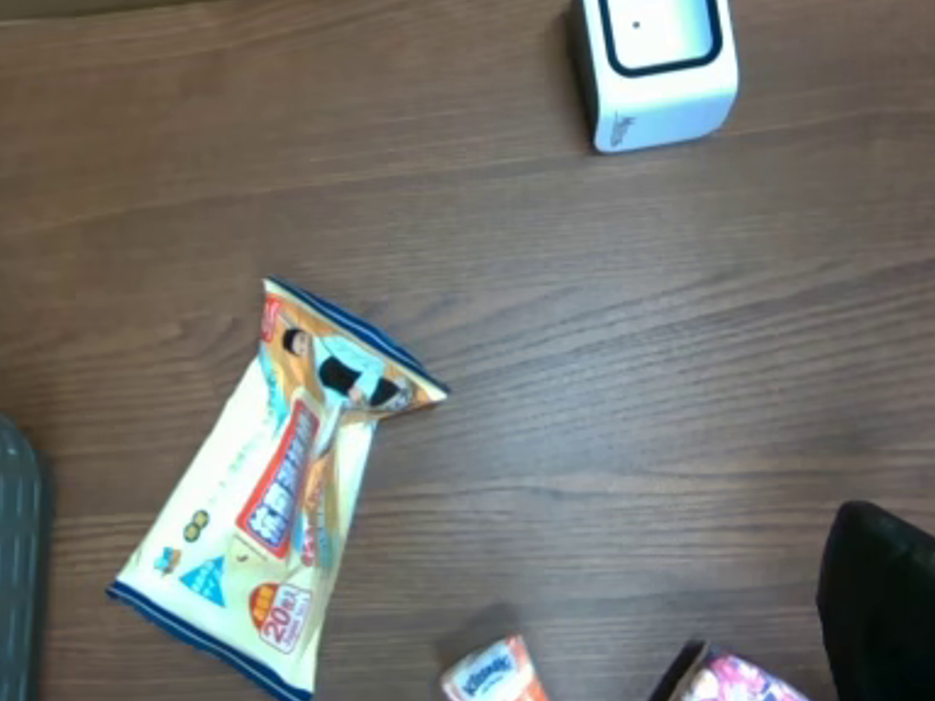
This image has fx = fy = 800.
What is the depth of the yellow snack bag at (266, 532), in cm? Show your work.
Actual span ~ 20.8 cm
Opposite edges: (207, 648), (370, 328)
Span in the image = sqrt((370 - 207)**2 + (648 - 328)**2) = 359 px
Depth = focal length * actual span / span in the image = 800 * 20.8 / 359 = 46.4 cm
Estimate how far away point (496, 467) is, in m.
0.499
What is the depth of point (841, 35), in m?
0.565
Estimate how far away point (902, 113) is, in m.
0.544
